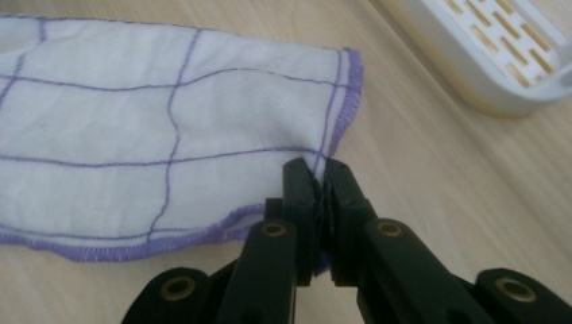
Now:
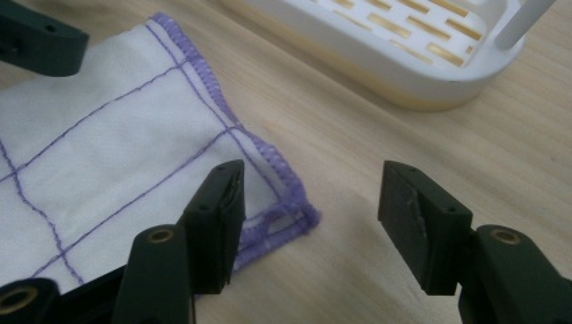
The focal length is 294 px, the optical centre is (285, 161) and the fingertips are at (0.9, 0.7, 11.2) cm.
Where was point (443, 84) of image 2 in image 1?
[509, 96]
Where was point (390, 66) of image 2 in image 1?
[474, 70]
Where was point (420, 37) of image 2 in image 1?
[504, 55]
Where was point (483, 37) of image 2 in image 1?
[553, 71]
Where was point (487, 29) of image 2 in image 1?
[560, 66]
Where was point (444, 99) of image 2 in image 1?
[504, 108]
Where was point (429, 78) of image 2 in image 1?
[501, 89]
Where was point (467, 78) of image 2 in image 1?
[528, 98]
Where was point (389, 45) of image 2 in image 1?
[480, 53]
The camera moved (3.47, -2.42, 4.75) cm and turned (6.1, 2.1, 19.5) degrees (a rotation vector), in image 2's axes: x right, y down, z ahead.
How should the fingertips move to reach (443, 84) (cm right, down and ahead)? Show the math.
Match in image 1: (509, 96)
Lens distortion: small, but the parallax is too slight for a reliable depth
Depth ≈ 11.5 cm
Right of the camera = (x - centre x) × depth / focal length = (443 - 285) × 11.5 / 294 = 6.2 cm
Down from the camera = (y - centre y) × depth / focal length = (84 - 161) × 11.5 / 294 = -3.0 cm
From the fingertips = (right, down, depth) - fingertips = (6.2, -3.0, 11.5) - (0.9, 0.7, 11.2) = (5.3, -3.7, 0.3) cm
Is that point where the fingertips would close? no
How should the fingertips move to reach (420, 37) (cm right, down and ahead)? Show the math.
Match in image 1: (504, 55)
Lens distortion: small
With the camera's turn undone = (504, 55) rotated by (-6.1, -2.1, -19.5) degrees = (440, 31)
Disparity in x = 440 - 420 = 20 px
Pixels from centre = 440 - 285 = 155 px
Depth = (focal length × move right - pixels from centre × move ahead) / disparity = (294 × 3.47 - 155 × 4.75) / 20 = (1020.18 - 736.25) / 20 = 283.93 / 20 = 14.2 cm
Right of the camera = (x - centre x) × depth / focal length = (420 - 285) × 14.2 / 294 = 6.5 cm
Down from the camera = (y - centre y) × depth / focal length = (37 - 161) × 14.2 / 294 = -6.0 cm
From the fingertips = (right, down, depth) - fingertips = (6.5, -6.0, 14.2) - (0.9, 0.7, 11.2) = (5.6, -6.7, 3.0) cm
Is that point where the fingertips would close? no
